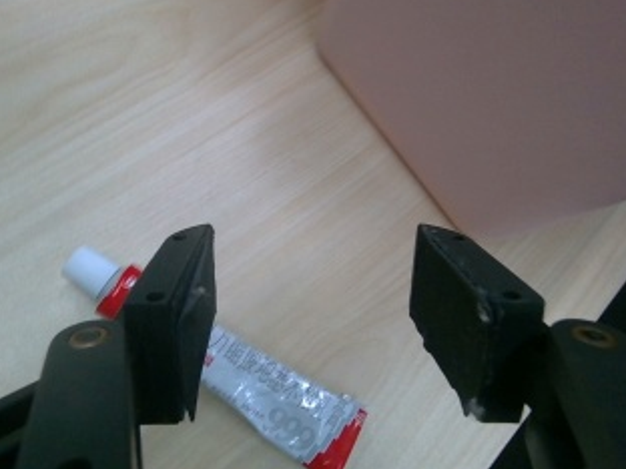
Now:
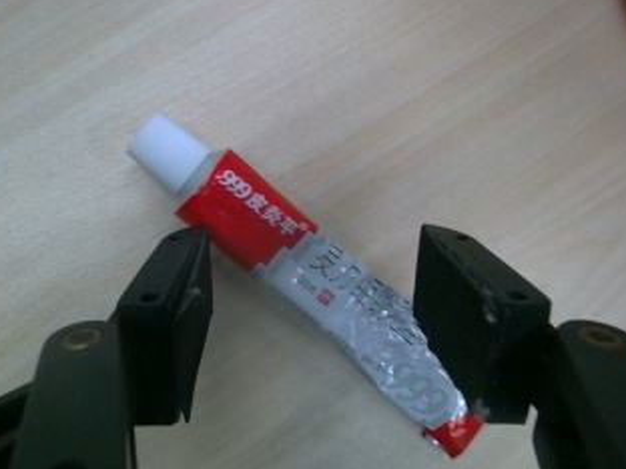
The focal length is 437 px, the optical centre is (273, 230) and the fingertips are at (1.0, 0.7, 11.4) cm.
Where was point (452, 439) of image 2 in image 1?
out of view
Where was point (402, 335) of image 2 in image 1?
[268, 385]
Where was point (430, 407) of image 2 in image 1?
[303, 444]
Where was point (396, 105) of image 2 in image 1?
[254, 225]
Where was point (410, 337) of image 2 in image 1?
[275, 386]
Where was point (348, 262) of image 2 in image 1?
[221, 331]
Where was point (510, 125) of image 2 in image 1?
[336, 231]
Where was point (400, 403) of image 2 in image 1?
[279, 444]
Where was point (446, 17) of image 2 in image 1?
[281, 167]
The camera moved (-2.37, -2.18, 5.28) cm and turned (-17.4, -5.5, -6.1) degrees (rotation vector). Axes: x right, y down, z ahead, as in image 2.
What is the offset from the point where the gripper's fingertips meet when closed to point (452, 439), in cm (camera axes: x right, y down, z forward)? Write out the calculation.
In image 1: out of view, so can't triangulate
Depth ≈ 12.9 cm
Right of the camera = (x - centre x) * depth / focal length = (452 - 273) * 12.9 / 437 = 5.3 cm
Down from the camera = (y - centre y) * depth / focal length = (439 - 230) * 12.9 / 437 = 6.2 cm
From the fingertips = (right, down, depth) - fingertips = (5.3, 6.2, 12.9) - (1.0, 0.7, 11.4) = (4.3, 5.5, 1.5) cm
Would closing now pinch that exact spot? no
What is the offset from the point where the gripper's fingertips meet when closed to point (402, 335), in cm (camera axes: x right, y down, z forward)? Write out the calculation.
In image 1: (268, 385)
Lens distortion: small
Without the rotation = (268, 385) rotated by (17.4, 5.5, 6.1) degrees = (301, 247)
Parallax in x = 301 - 402 = -101 px
Pixels from centre = 301 - 273 = 28 px
Depth = (focal length * move right - pixels from centre * move ahead) / parallax = (437 * (-2.37) - 28 * 5.28) / (-101) = (-1035.69 - 147.84) / (-101) = -1183.53 / (-101) = 11.7 cm
Right of the camera = (x - centre x) * depth / focal length = (402 - 273) * 11.7 / 437 = 3.5 cm
Down from the camera = (y - centre y) * depth / focal length = (335 - 230) * 11.7 / 437 = 2.8 cm
From the fingertips = (right, down, depth) - fingertips = (3.5, 2.8, 11.7) - (1.0, 0.7, 11.4) = (2.5, 2.1, 0.3) cm
Would closing now pinch that exact spot? no
